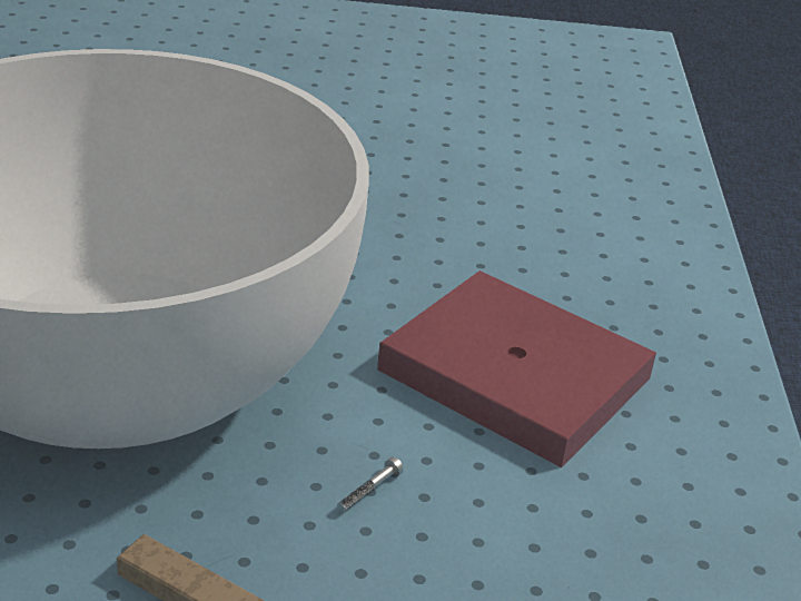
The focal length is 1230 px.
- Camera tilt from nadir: 55°
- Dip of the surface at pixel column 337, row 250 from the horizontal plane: 89°
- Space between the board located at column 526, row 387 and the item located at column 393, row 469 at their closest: 4.6 cm
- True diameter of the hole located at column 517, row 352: 0.8 cm
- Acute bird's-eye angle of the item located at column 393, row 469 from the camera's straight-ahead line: 37°
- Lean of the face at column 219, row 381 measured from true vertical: 13°
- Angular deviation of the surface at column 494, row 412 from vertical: 0°
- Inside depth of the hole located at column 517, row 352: 0.3 cm
